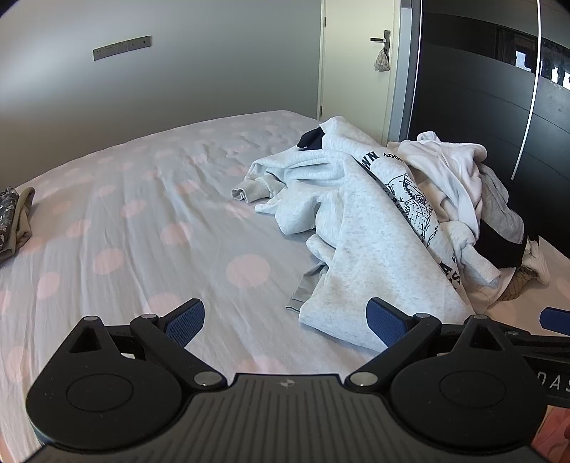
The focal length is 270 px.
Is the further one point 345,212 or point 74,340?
point 345,212

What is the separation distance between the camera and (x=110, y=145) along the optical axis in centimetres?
145.7

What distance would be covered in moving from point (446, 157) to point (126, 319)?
0.522m

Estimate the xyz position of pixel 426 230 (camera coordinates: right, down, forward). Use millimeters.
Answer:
(163, -7, 284)

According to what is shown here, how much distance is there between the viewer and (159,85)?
4.761 ft

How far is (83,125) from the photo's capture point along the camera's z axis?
1.265 meters

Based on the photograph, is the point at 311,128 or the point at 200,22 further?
the point at 200,22

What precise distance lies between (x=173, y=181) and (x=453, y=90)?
1.635 metres

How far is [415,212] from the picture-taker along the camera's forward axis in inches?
11.27

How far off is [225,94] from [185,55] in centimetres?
45.7

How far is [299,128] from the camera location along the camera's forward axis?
1018 millimetres

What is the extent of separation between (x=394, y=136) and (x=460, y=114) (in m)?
0.540

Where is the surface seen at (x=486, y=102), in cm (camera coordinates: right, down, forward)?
(114.7, -78.4, 105.9)

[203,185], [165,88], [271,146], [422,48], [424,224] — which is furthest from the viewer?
[165,88]

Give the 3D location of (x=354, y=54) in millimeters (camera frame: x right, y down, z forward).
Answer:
(508, -1433, 1659)

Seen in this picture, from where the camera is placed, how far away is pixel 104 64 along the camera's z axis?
1.139 meters

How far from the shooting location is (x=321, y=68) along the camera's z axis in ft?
6.586

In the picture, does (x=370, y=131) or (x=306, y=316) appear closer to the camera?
(x=306, y=316)

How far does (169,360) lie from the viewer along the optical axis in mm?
65

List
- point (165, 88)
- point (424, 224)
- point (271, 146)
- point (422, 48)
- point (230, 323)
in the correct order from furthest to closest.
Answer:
point (165, 88) > point (422, 48) > point (271, 146) > point (230, 323) > point (424, 224)

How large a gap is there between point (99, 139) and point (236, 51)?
1187 millimetres

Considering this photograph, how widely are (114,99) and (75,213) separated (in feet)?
4.447

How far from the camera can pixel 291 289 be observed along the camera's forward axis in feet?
1.225
